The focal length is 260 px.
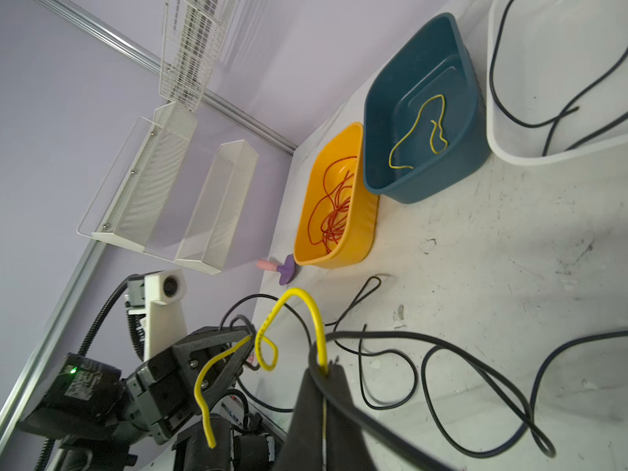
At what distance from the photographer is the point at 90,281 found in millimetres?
608

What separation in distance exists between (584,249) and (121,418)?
0.45 m

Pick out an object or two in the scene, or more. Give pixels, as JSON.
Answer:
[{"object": "yellow cable", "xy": [296, 291]}]

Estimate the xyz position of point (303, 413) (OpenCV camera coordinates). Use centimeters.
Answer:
(-0.3, 4.4, 7.2)

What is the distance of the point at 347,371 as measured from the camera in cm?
37.5

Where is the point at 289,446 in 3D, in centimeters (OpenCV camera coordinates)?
(-0.5, 4.5, 6.2)

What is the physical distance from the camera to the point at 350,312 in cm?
40.9

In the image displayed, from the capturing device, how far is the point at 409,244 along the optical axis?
1.160 ft

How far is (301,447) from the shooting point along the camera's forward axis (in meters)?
0.06

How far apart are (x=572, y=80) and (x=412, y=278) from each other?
0.25m

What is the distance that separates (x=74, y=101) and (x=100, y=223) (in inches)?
11.47

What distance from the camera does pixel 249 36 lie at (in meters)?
0.64

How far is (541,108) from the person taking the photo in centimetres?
26.1

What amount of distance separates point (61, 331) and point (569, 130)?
2.836 feet

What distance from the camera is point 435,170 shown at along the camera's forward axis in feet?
0.96

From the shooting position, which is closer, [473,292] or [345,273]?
[473,292]

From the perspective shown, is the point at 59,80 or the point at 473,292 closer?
the point at 473,292

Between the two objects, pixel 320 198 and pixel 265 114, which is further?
pixel 265 114
